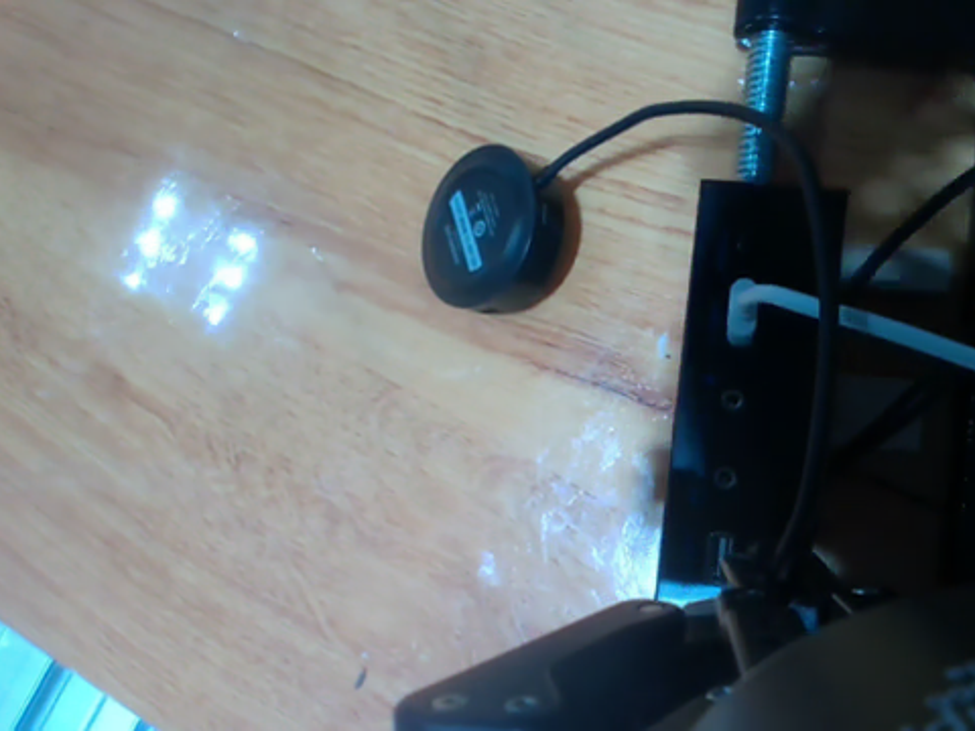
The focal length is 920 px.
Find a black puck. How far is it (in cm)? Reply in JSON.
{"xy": [492, 232], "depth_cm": 32.2}
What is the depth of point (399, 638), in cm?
35.2
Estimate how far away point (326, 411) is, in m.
0.363
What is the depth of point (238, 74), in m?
0.378
